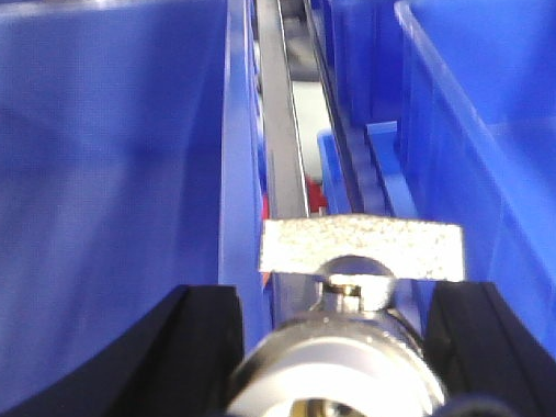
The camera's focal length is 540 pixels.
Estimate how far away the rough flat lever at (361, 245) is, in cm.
12.9
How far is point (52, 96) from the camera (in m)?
0.515
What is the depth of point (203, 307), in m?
0.100
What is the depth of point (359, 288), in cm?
11.0
